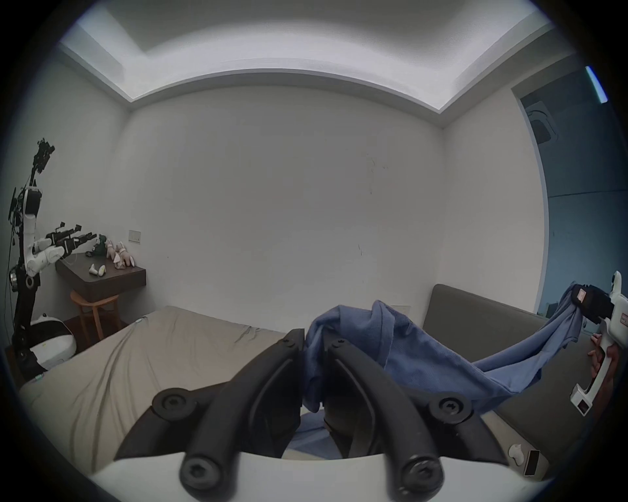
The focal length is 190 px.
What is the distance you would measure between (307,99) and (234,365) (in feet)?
5.856

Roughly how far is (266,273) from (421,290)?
3.677 feet

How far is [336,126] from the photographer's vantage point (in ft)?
3.708

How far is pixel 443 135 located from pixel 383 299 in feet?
4.978

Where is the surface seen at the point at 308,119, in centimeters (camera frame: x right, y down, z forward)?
(-4.1, -95.0, 111.8)

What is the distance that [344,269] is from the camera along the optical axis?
1.188 m

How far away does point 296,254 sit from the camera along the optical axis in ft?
3.830

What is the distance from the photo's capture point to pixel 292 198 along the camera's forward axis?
1.147 meters

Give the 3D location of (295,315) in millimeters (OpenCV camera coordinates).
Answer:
(-123, 424, 1189)

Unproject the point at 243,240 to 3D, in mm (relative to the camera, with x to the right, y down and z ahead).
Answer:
(-459, -75, 1144)

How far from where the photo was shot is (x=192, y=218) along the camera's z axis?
3.659 feet

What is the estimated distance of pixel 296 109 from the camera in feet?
3.634

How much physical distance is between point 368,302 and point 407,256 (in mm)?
427

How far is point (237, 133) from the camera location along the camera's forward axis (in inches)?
43.24

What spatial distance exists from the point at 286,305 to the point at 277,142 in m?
1.106

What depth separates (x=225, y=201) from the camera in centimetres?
112.4

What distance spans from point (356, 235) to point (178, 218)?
127.1cm

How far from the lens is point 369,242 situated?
1.186 m
